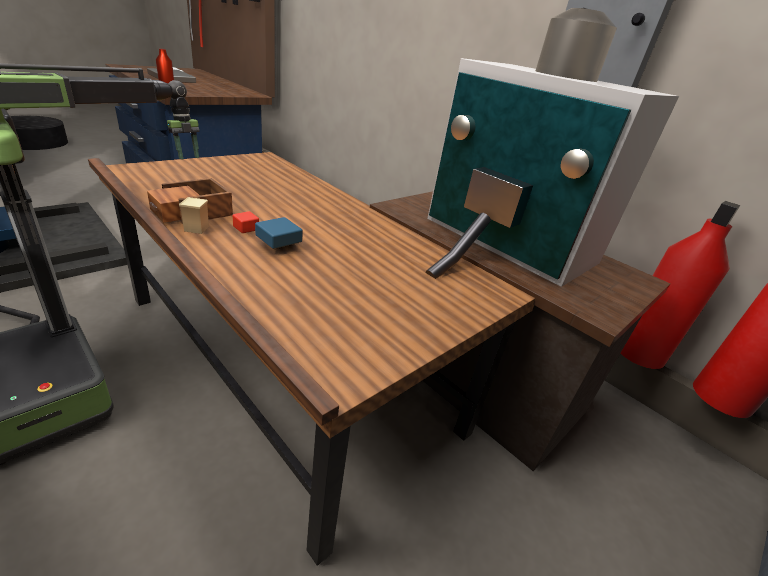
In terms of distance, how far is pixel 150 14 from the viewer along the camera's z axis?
6275mm

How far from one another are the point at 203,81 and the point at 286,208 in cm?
266.3

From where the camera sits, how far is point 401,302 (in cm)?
147.1

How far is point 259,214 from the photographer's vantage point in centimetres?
193.0

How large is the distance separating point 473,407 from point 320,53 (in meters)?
3.41

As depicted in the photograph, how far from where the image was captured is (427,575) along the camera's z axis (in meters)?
1.51

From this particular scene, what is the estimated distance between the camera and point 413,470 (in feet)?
6.13

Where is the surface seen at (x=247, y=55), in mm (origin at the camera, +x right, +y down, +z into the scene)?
(-1406, -2394, 4243)

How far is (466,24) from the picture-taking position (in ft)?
8.76

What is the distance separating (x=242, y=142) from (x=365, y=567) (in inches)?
136.49

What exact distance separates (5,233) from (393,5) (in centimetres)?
306.3

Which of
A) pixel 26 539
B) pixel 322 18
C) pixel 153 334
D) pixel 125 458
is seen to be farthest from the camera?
pixel 322 18

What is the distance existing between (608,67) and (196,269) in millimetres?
2103

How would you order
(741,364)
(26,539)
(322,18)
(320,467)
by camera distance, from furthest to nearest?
(322,18) > (741,364) > (26,539) > (320,467)

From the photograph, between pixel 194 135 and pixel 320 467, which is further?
pixel 194 135

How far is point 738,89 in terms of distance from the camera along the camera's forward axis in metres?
1.83

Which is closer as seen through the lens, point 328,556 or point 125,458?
point 328,556

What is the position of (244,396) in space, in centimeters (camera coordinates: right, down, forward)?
(-59.7, 46.4, 176.2)

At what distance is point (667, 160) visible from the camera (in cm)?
209.7

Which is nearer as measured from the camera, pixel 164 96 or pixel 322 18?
pixel 164 96

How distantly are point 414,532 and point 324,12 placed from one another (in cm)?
393.0

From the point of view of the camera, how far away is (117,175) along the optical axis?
6.848ft

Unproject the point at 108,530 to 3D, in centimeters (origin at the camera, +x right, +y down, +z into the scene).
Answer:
(-99.8, 87.9, 149.3)
